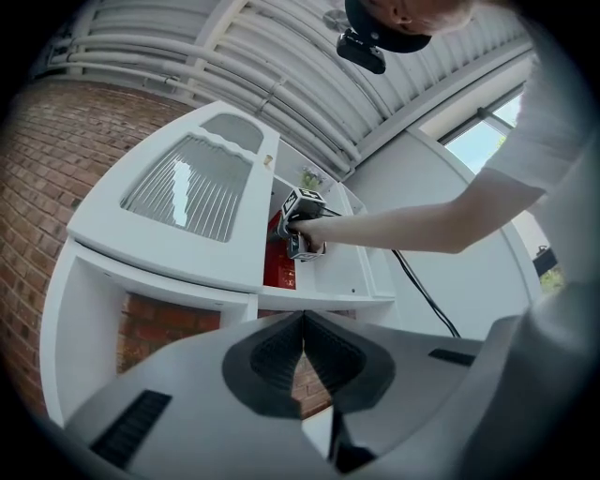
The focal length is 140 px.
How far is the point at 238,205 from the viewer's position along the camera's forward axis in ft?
0.79

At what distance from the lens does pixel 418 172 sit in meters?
0.89

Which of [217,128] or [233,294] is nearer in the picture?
[233,294]

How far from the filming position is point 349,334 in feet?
0.21

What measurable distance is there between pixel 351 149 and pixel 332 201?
30.91 inches

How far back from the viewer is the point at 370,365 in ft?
0.14

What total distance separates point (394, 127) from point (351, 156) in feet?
1.93

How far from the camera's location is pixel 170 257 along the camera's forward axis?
138 mm

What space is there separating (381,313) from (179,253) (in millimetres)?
819

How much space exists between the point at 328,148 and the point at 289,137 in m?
0.36

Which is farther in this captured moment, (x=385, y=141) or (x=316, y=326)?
(x=385, y=141)

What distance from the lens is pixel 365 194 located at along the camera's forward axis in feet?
4.18

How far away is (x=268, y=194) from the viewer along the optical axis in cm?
30.0

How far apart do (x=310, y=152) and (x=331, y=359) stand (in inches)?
55.56

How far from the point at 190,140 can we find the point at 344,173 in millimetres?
1397

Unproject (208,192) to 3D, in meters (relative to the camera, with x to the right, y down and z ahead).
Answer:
(-0.161, -0.084, 0.217)

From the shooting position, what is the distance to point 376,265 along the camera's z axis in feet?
2.32

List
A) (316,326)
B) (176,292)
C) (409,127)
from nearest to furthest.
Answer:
1. (316,326)
2. (176,292)
3. (409,127)

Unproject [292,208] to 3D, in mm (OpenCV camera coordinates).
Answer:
(-19, -72, 314)

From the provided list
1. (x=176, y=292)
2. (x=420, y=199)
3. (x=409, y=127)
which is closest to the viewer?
(x=176, y=292)

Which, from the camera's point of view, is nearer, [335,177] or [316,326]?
[316,326]

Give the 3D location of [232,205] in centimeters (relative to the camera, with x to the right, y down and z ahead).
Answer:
(-12.2, -6.2, 23.4)

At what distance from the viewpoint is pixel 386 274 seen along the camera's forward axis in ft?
2.14
